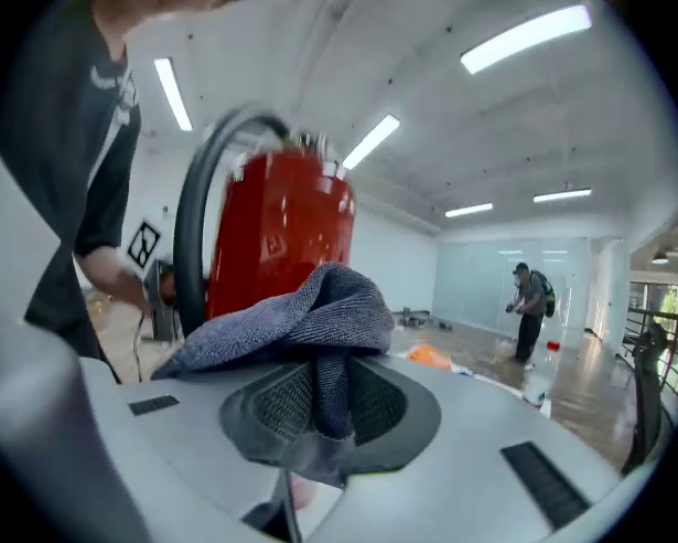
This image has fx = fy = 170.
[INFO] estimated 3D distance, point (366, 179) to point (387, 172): 602 mm.
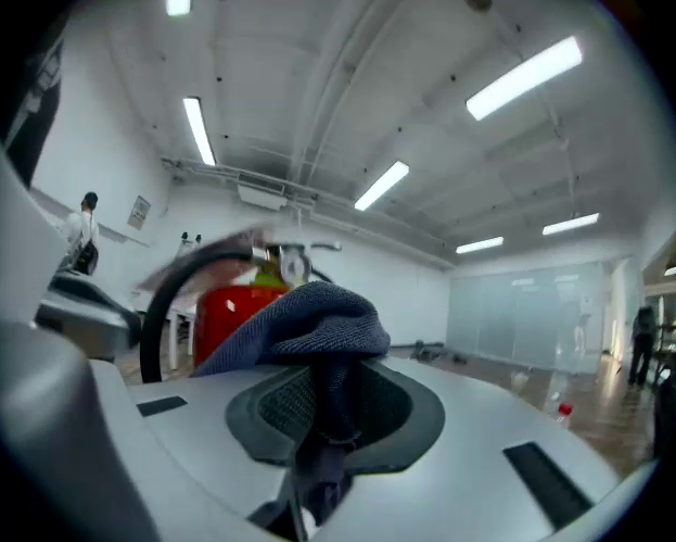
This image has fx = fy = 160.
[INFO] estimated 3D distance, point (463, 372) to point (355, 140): 4999 mm.
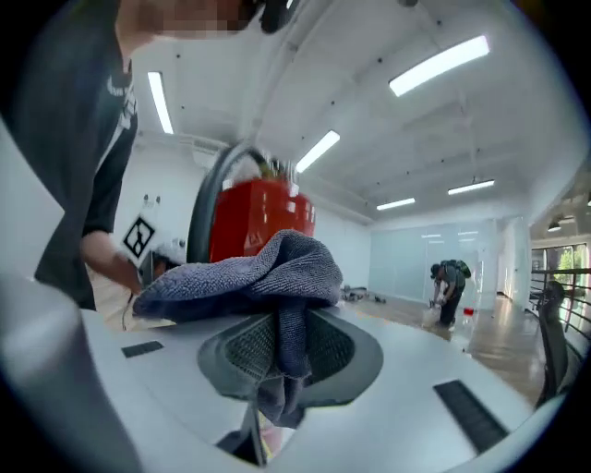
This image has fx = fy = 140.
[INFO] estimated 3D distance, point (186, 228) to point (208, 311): 4012 mm.
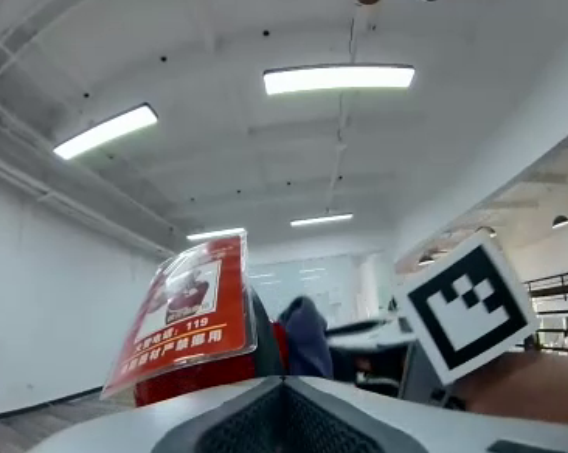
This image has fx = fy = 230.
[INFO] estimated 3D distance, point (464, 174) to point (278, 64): 2779 mm.
